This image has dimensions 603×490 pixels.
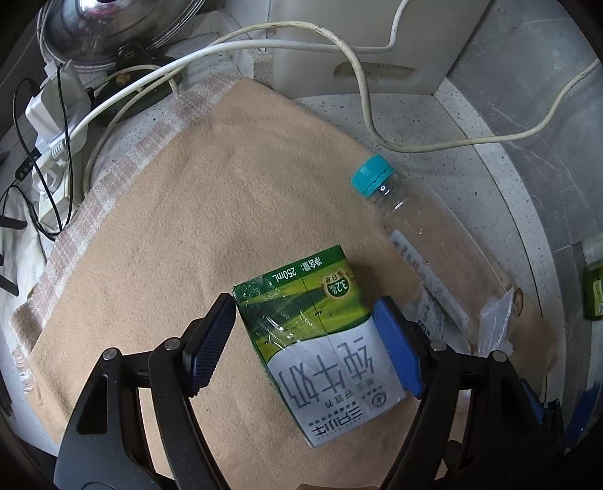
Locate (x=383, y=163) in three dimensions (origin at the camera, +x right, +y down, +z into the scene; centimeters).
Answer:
(5.7, -5.4, 15.2)

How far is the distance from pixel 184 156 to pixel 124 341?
0.512 ft

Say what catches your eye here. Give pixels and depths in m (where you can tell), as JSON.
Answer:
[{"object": "steel lid", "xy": [112, 26]}, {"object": "tan cloth", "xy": [188, 225], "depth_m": 0.156}, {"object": "green soap bottle", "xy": [593, 290]}, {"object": "power strip", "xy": [55, 204]}, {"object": "clear plastic bottle", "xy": [426, 234]}, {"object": "white board", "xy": [358, 41]}]

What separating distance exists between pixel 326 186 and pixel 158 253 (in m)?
0.140

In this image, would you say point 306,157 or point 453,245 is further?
point 306,157

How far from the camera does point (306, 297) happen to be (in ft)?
0.377

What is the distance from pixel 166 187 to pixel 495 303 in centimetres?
26.0

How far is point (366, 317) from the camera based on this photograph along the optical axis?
0.116m

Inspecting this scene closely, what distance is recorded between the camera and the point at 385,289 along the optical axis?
16.7 cm

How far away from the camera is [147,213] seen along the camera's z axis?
152 mm

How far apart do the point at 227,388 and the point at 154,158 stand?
19.3cm

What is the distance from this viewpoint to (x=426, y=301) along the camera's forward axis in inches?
5.89

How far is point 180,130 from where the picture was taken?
0.577ft

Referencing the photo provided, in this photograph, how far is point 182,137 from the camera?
0.174 m

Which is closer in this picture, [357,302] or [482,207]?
[357,302]

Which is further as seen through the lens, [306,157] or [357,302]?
[306,157]

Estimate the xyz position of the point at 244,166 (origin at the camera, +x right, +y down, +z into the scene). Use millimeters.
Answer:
(-46, -59, 177)

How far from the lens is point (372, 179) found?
0.154 metres
